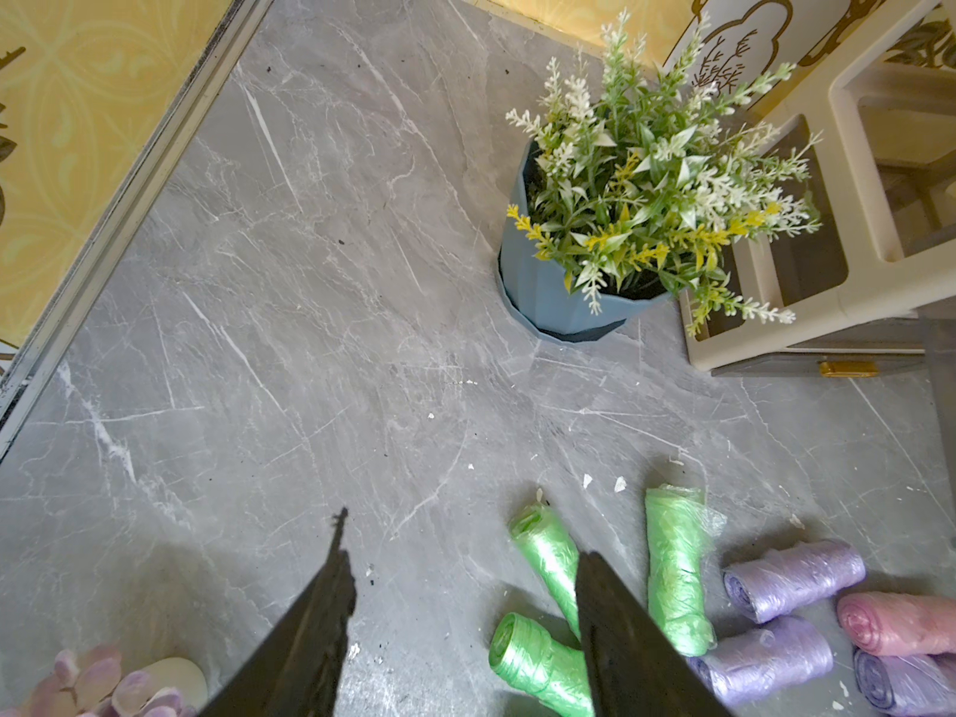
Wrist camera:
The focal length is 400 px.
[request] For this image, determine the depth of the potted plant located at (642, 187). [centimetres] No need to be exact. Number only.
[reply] 22
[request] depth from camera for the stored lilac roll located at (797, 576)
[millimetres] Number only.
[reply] 307
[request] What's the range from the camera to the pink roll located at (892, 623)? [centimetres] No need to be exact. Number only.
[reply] 31
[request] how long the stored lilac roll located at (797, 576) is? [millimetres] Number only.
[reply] 104
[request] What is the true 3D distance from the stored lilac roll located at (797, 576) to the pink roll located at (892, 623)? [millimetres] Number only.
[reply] 82
